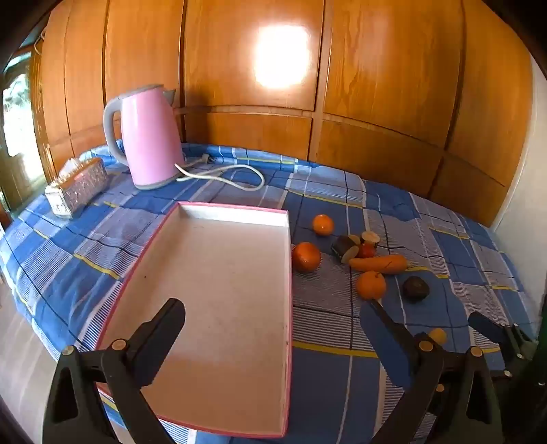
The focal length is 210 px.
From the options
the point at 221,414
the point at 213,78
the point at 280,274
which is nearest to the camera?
the point at 221,414

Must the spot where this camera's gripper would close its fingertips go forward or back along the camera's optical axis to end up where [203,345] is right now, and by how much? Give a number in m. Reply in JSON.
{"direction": "forward", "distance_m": 0.054}

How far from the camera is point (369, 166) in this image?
505mm

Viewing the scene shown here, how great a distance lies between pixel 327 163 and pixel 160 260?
468mm

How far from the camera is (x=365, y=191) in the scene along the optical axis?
0.437 m

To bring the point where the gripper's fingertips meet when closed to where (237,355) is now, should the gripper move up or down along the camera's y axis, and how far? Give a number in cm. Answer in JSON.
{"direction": "down", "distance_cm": 8.0}

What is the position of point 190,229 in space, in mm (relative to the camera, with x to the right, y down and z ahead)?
(-129, -14, 319)

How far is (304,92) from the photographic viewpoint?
16.59 inches

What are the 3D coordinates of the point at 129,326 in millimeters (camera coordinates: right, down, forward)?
(-162, 101, 182)

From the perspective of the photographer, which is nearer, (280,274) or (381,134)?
(280,274)

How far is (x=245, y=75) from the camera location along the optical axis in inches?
16.25

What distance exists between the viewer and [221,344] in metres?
0.189

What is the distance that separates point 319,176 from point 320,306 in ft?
1.175

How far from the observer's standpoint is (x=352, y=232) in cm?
35.7

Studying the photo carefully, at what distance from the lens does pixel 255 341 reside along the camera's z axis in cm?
19.5

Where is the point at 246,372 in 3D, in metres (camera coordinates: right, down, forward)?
(-0.024, 0.127, 0.169)

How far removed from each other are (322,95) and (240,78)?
0.213m

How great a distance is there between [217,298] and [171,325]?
14.8 cm

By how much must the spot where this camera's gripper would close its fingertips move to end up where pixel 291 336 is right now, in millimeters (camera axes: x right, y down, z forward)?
(18, 55, 46)

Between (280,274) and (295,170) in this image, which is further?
(295,170)

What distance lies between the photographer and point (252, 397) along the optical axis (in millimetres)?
150

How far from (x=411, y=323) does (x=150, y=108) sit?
0.592 m

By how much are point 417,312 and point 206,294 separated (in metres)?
0.283

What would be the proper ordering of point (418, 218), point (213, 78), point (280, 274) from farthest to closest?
point (213, 78) → point (418, 218) → point (280, 274)

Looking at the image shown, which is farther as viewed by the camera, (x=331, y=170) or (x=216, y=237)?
(x=331, y=170)

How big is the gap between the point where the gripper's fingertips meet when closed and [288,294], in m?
0.101

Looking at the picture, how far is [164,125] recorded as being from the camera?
1.207 feet
